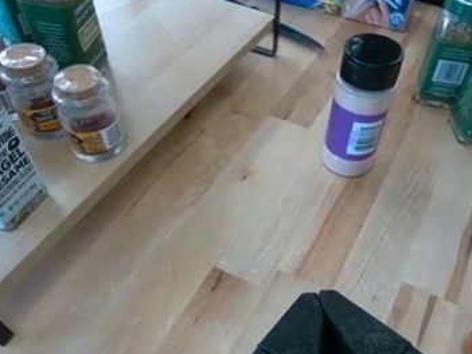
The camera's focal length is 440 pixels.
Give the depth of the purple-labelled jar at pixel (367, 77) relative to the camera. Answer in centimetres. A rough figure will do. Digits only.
32
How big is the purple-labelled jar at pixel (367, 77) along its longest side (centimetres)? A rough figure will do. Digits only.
12
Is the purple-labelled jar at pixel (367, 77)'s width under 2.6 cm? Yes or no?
no
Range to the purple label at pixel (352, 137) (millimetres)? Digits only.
359
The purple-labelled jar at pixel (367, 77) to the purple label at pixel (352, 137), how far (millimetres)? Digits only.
55
